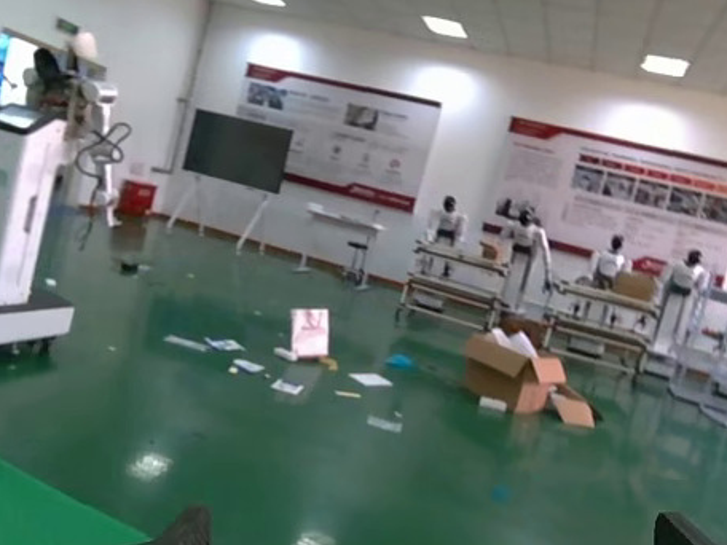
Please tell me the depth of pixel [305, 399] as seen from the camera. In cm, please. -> ~345 centimeters.
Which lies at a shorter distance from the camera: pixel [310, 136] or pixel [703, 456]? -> Pixel [703, 456].
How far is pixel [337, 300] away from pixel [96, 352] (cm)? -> ~292 centimeters.
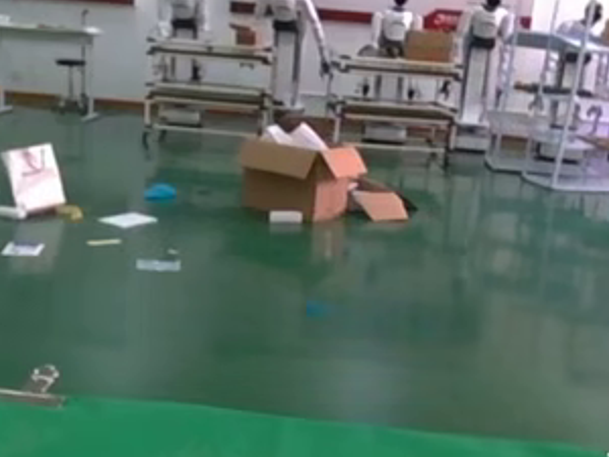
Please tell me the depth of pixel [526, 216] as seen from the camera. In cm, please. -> ~478 centimeters.
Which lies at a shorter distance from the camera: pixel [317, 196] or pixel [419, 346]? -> Pixel [419, 346].
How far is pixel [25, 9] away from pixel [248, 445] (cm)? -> ~671 centimeters.
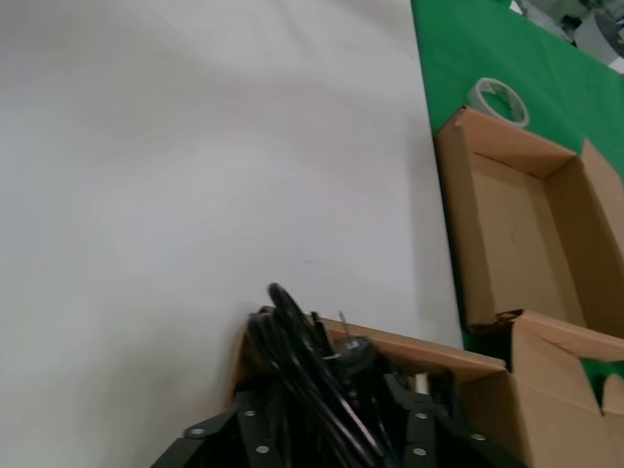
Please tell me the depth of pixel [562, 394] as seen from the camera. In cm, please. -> ~31 centimeters.
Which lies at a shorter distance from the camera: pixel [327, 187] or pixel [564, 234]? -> Pixel [327, 187].
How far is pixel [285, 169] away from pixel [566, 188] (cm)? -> ~37 centimeters.
